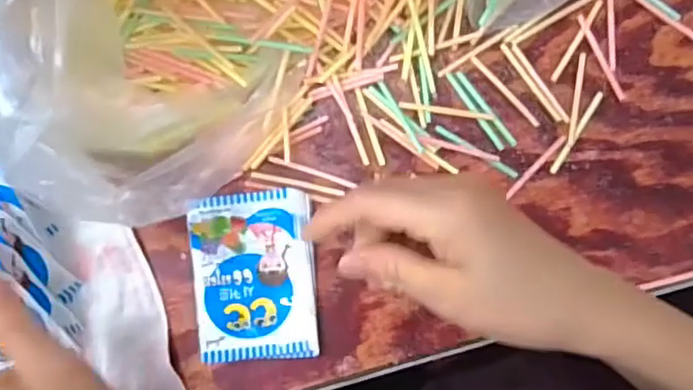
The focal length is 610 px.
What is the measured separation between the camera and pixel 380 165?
0.41 metres

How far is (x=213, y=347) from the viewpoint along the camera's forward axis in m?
0.38

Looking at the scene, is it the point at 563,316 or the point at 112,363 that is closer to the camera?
the point at 563,316

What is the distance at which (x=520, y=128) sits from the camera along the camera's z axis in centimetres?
41.0

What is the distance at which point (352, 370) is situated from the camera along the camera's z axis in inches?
15.53

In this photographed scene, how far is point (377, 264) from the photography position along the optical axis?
29.4 cm

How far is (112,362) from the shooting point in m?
0.40

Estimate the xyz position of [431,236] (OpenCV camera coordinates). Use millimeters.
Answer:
(38, 19, 273)

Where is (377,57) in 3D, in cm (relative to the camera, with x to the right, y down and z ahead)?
(2.1, -9.3, 41.4)

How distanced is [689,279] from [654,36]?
0.16 meters

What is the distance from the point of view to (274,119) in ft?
1.31

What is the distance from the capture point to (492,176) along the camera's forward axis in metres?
0.41

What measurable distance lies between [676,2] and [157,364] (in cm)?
42.1

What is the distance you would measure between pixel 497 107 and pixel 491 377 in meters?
0.19

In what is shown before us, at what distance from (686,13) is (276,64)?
0.28 metres

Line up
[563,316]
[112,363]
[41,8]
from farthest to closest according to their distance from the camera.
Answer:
[112,363], [41,8], [563,316]

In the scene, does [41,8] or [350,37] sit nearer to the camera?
[41,8]

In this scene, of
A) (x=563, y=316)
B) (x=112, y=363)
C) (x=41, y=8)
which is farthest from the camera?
(x=112, y=363)

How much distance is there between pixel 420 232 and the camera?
0.28m

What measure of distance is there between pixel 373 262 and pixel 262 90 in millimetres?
161

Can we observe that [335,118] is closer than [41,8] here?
No

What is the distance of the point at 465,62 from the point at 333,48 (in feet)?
0.29

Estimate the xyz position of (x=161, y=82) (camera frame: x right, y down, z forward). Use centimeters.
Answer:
(-12.0, -7.3, 39.4)
